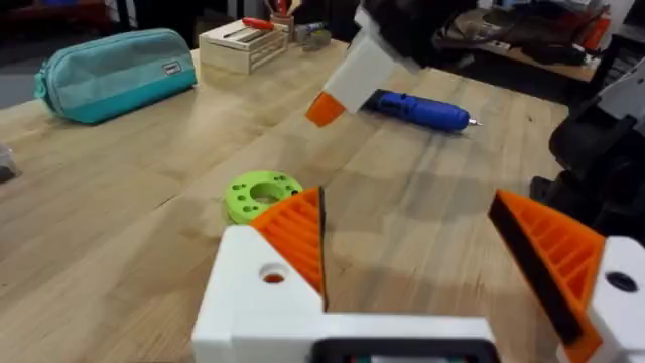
Camera-to-teal pouch range (centimeters)? Number only. -> 51.6
real length of the teal pouch (centimeters)? Number only. -> 22.5
